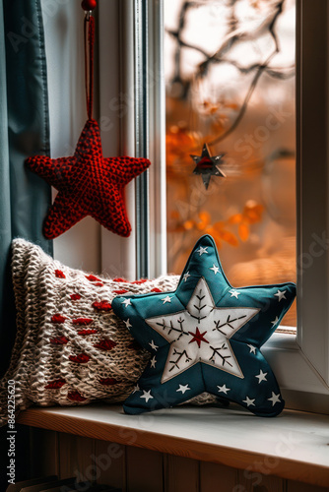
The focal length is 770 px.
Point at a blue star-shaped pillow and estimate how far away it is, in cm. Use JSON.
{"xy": [205, 338], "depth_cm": 140.8}
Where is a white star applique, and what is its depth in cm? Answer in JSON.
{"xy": [201, 334], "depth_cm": 141.0}
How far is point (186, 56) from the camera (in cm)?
163.4
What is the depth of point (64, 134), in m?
1.677
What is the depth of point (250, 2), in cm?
154.2
